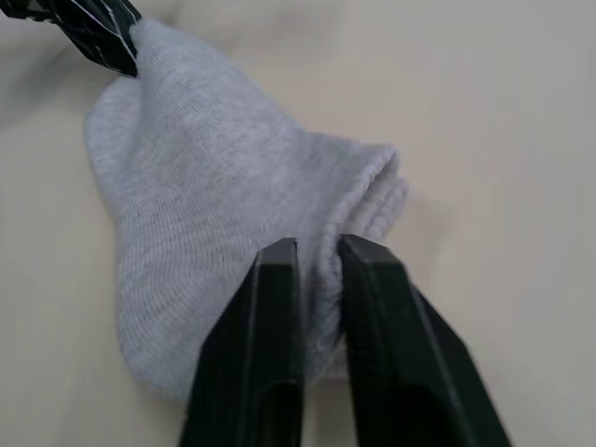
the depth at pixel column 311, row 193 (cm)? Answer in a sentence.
The camera is separated from pixel column 311, row 193 by 11.6 centimetres.
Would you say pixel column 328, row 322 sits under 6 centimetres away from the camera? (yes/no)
No.
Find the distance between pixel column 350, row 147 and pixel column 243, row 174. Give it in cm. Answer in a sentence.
The straight-line distance between pixel column 350, row 147 and pixel column 243, row 174 is 3.3 centimetres.
